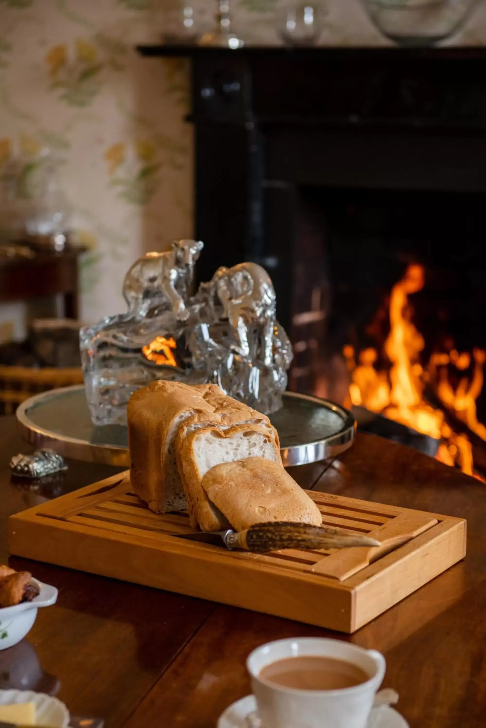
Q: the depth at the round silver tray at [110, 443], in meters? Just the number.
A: 1.676
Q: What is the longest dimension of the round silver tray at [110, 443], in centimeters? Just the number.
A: 40.1
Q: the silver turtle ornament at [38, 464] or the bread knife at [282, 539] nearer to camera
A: bread knife
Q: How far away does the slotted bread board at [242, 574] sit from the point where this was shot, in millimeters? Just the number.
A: 1329
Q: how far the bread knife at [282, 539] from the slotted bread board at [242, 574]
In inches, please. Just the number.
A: 2.0
